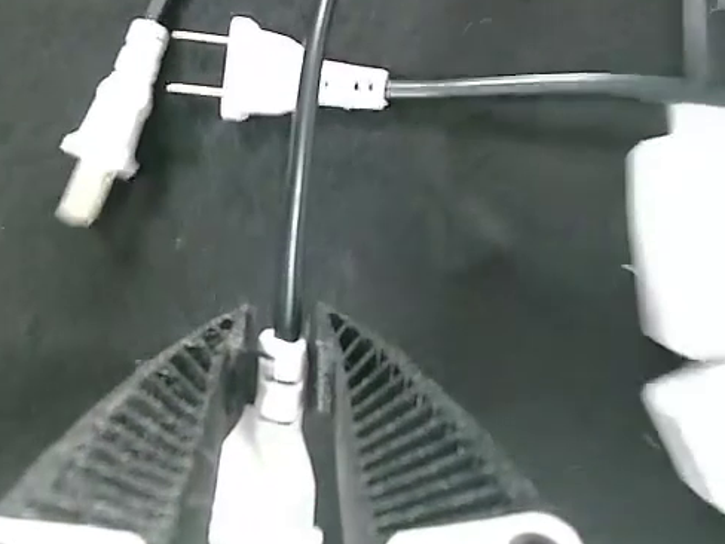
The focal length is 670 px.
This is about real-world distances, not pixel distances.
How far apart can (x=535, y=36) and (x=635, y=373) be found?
0.086 metres

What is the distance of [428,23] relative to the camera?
0.165m

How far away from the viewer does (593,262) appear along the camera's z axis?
0.559ft

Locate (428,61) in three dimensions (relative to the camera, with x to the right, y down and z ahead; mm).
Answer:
(16, -52, 166)

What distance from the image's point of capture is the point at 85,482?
0.283 feet

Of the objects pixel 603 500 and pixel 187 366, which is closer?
pixel 187 366

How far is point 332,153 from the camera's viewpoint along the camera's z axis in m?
0.171

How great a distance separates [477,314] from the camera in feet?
0.572

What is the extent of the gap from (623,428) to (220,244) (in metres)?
0.112

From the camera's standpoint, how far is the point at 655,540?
7.09 inches

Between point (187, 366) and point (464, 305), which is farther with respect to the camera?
point (464, 305)

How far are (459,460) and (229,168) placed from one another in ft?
0.353

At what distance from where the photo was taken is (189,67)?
171mm

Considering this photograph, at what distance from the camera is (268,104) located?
0.541 ft

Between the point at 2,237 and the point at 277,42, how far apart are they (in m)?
0.093

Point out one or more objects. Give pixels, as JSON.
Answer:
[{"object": "white held plug", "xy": [268, 480]}]

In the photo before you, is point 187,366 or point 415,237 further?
point 415,237

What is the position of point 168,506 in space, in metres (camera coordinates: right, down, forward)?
(-0.024, 0.029, 0.085)
